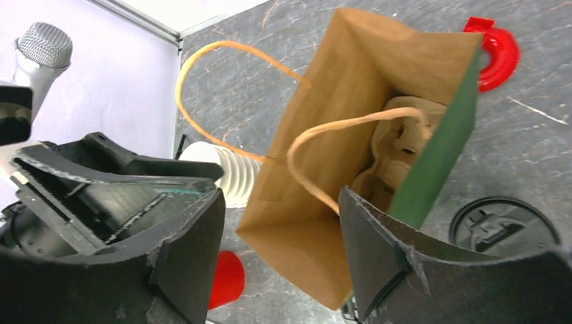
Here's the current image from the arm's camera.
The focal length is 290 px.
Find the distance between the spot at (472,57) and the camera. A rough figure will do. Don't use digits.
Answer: Nineteen centimetres.
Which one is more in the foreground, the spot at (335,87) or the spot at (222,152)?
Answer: The spot at (335,87).
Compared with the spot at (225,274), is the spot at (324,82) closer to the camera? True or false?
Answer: True.
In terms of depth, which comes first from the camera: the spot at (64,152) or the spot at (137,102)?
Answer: The spot at (64,152).
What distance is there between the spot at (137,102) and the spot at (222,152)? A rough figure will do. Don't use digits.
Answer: Fifty centimetres.
